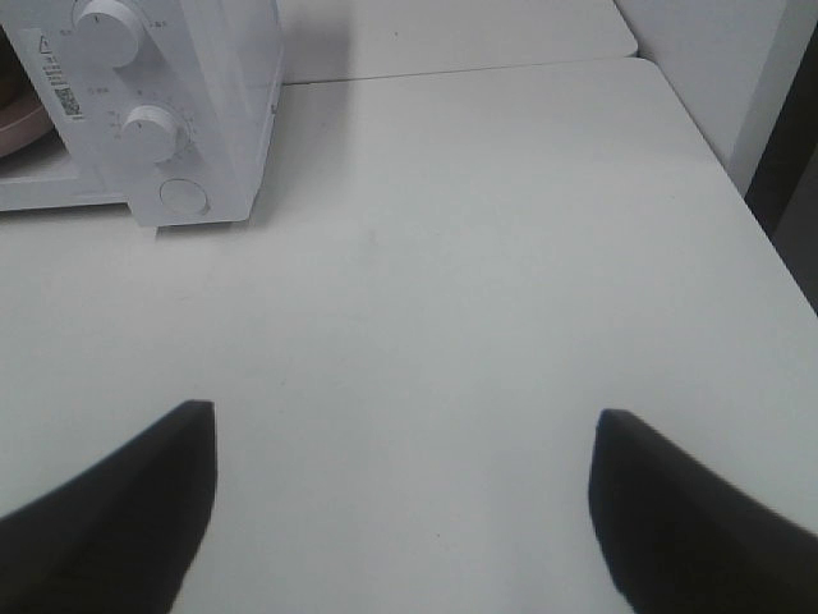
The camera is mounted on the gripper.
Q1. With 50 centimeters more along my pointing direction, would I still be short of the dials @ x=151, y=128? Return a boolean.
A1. false

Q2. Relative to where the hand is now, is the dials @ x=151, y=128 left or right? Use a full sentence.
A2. Horizontally, the dials @ x=151, y=128 is offset from the gripper to the left.

